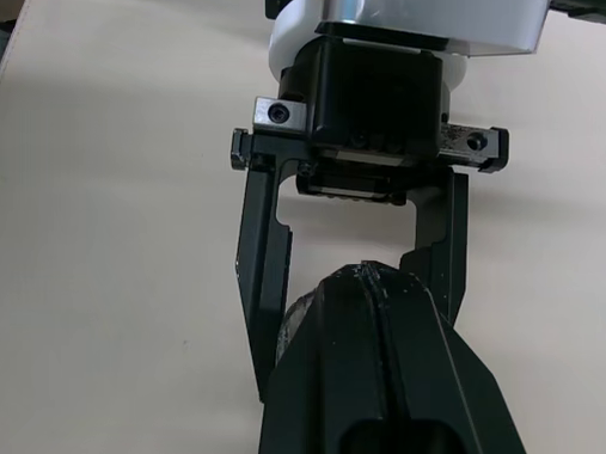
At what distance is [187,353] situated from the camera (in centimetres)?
19.8

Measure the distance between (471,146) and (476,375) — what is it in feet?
0.301

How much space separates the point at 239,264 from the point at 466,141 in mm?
76

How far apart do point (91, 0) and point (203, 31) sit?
0.061 meters

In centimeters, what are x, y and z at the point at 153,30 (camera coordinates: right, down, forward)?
(-7.5, -10.0, 24.1)

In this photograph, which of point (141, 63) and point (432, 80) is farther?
point (141, 63)

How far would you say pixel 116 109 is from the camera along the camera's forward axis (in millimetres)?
230

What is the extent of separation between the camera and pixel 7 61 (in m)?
0.236

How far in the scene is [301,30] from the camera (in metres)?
0.131

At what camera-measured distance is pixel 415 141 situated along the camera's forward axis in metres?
0.124

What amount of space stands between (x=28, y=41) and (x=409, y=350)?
256 mm

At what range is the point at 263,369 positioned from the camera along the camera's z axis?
0.440ft

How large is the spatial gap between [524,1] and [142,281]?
0.177m

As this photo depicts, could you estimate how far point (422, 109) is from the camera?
12.4 centimetres

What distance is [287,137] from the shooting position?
134mm

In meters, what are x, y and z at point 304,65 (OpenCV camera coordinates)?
(0.001, -0.047, 0.135)

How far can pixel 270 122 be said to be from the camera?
0.429ft

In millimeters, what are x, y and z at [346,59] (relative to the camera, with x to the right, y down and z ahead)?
(12, -44, 123)

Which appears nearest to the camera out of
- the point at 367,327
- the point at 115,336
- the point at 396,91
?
the point at 367,327

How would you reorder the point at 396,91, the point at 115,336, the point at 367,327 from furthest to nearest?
the point at 115,336 → the point at 396,91 → the point at 367,327

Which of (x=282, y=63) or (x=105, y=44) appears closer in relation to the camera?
(x=282, y=63)

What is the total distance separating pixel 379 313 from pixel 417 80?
7.6 centimetres

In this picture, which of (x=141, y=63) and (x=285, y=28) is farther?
(x=141, y=63)
